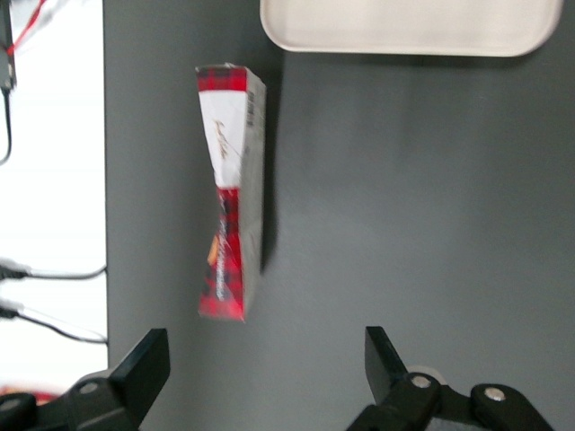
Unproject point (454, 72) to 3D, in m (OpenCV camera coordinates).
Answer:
(0.156, -0.141, 0.329)

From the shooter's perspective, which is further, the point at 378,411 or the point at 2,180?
the point at 2,180

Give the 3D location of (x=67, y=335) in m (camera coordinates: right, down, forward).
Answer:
(-0.293, 0.152, 0.456)

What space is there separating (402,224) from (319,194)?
94 mm

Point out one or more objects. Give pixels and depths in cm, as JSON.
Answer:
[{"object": "box", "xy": [229, 193], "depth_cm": 27.4}]

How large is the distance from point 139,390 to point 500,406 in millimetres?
112

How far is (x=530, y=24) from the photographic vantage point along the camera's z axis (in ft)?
1.020

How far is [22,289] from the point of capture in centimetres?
44.7

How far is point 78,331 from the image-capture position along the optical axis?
0.452 m

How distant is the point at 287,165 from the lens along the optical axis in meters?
0.369

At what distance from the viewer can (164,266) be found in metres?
0.414

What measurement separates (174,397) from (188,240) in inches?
8.71

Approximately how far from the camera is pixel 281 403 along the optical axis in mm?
441

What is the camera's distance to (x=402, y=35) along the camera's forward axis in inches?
12.79

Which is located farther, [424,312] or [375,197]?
[424,312]

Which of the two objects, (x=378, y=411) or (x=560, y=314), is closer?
(x=378, y=411)

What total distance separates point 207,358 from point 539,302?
0.388 metres

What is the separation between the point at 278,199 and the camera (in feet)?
1.243
